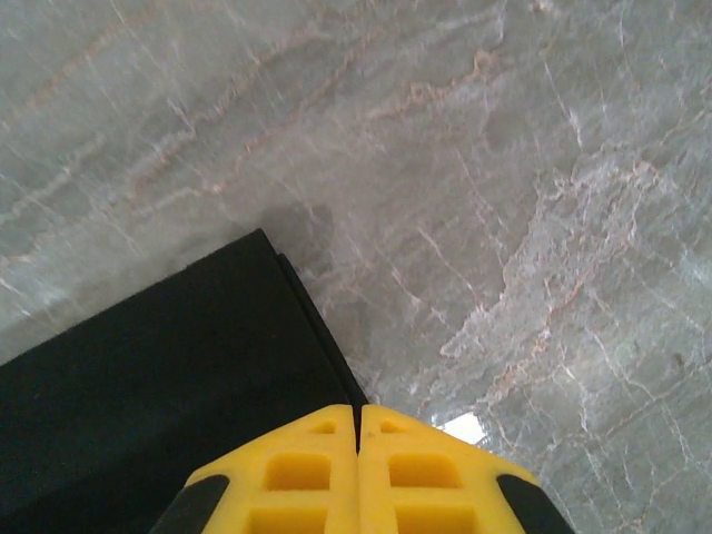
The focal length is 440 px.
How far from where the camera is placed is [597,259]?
0.146 m

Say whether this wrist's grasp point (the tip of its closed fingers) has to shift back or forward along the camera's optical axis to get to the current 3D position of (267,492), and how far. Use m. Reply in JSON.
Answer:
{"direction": "back", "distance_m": 0.034}

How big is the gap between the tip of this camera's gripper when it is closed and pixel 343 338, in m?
0.041

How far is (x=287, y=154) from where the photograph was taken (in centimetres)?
12.7

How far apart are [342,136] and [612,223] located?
0.095 m

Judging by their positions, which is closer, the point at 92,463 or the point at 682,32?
the point at 92,463

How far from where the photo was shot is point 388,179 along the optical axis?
0.433ft

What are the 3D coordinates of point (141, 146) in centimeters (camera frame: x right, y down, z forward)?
(-6.1, -3.2, 12.0)

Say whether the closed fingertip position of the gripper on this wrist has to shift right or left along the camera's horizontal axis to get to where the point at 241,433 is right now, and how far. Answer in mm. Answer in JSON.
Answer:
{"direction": "left", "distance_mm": 34}

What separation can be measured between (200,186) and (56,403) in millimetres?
71

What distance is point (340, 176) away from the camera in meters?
0.129

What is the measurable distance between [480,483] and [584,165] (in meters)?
0.118

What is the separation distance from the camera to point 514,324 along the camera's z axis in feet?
0.464

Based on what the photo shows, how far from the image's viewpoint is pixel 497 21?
136 mm

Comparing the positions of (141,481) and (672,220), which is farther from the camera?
(672,220)

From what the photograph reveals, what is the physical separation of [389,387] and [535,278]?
0.194 feet

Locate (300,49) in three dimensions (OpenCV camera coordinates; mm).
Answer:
(-17, -62, 126)

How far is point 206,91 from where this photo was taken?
0.400ft

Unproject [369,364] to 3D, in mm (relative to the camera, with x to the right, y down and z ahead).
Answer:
(3, 31, 134)

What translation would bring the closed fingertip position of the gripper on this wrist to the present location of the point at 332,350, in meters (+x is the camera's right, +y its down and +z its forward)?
(-0.009, -0.009, 0.037)

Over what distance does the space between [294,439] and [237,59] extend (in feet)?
0.340

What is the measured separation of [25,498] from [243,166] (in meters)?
0.109

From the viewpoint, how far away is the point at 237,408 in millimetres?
124

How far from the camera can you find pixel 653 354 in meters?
0.151
